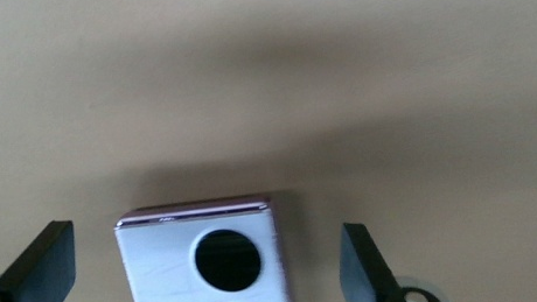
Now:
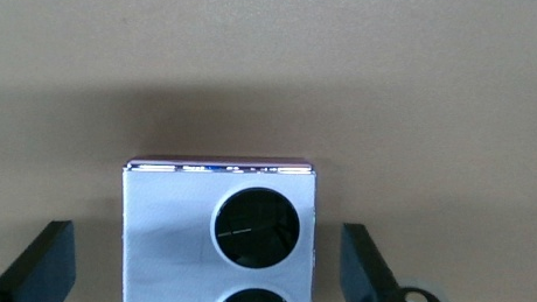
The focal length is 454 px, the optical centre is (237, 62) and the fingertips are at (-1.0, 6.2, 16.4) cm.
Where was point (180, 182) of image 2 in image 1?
[160, 232]
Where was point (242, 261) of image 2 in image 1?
[223, 287]
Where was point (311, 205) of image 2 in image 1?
[269, 239]
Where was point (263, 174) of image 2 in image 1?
[224, 218]
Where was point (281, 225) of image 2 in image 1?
[248, 256]
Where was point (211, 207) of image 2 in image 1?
[189, 248]
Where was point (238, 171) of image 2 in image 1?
[204, 218]
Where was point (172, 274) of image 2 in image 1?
out of view
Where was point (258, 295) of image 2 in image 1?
out of view
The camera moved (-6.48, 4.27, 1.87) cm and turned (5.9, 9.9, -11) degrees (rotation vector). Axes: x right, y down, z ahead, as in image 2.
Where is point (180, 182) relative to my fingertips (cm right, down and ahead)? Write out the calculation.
Same point in image 1: (160, 232)
Lens distortion: small
Corrected for the turn = (160, 232) rotated by (-5.9, -9.9, 11) degrees = (31, 270)
Parallax in x = 31 − 180 = -149 px
Pixels from centre = 31 − 237 = -206 px
Depth = (focal length × move right − pixels from centre × move ahead) ÷ parallax = (454 × (-6.48) − (-206) × 1.87) ÷ (-149) = (-2941.92 − (-385.22)) ÷ (-149) = -2556.7 ÷ (-149) = 17.2 cm
Right of the camera = (x − centre x) × depth ÷ focal length = (180 − 237) × 17.2 ÷ 454 = -2.2 cm
Down from the camera = (y − centre y) × depth ÷ focal length = (182 − 62) × 17.2 ÷ 454 = 4.5 cm
From the fingertips = (right, down, depth) − fingertips = (-2.2, 4.5, 17.2) − (-1.0, 6.2, 16.4) = (-1.2, -1.7, 0.8) cm
If I closed now, would that point be between the fingertips? maybe
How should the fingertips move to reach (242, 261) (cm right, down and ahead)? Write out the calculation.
Same point in image 1: (223, 287)
Lens distortion: small
Corrected for the turn = (223, 287) rotated by (-5.9, -9.9, 11) degrees = (88, 341)
Parallax in x = 88 − 242 = -154 px
Pixels from centre = 88 − 237 = -149 px
Depth = (focal length × move right − pixels from centre × move ahead) ÷ parallax = (454 × (-6.48) − (-149) × 1.87) ÷ (-154) = (-2941.92 − (-278.63)) ÷ (-154) = -2663.29 ÷ (-154) = 17.3 cm
Right of the camera = (x − centre x) × depth ÷ focal length = (242 − 237) × 17.3 ÷ 454 = 0.2 cm
Down from the camera = (y − centre y) × depth ÷ focal length = (261 − 62) × 17.3 ÷ 454 = 7.6 cm
From the fingertips = (right, down, depth) − fingertips = (0.2, 7.6, 17.3) − (-1.0, 6.2, 16.4) = (1.2, 1.4, 0.9) cm
If I closed now, would that point be between the fingertips? maybe
